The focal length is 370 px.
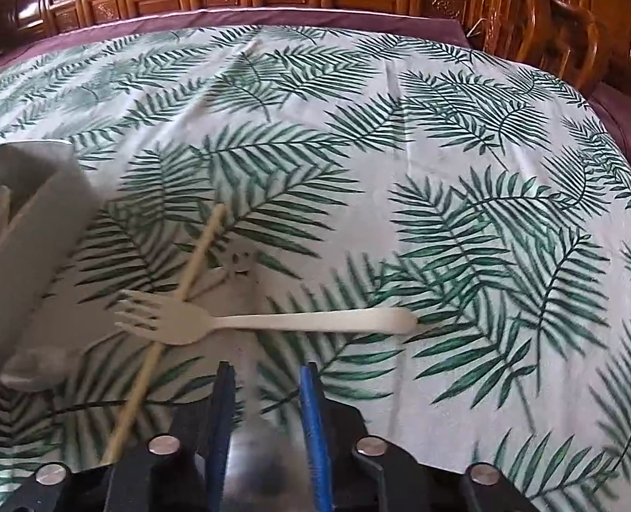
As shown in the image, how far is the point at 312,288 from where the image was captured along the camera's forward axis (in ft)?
0.653

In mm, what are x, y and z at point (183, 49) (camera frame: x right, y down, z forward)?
(-170, -288, 434)

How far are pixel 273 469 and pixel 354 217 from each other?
154 millimetres

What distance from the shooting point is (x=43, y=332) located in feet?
0.566

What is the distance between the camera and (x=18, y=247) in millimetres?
161

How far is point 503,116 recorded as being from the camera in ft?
1.096

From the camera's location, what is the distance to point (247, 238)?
22.0cm

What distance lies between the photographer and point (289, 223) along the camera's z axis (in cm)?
22.8

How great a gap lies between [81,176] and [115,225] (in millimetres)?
42

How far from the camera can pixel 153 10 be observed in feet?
3.326

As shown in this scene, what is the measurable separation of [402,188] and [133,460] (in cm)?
23.1

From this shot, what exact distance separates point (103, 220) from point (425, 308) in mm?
215

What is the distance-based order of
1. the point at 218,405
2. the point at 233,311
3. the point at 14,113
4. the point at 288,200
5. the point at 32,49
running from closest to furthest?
1. the point at 218,405
2. the point at 233,311
3. the point at 288,200
4. the point at 14,113
5. the point at 32,49

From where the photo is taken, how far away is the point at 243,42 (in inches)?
17.21

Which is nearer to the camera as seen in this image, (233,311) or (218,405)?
(218,405)

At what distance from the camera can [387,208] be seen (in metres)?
0.238

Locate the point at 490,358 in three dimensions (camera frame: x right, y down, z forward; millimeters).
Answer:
(94, 51, 176)

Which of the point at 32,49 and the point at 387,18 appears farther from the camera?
the point at 32,49

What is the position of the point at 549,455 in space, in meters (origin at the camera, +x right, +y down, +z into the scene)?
(0.123, 0.096, 0.142)

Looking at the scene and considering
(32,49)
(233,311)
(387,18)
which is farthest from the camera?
(32,49)

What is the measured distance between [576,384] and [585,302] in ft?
0.203

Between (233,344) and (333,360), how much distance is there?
0.050 meters

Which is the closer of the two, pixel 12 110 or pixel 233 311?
pixel 233 311
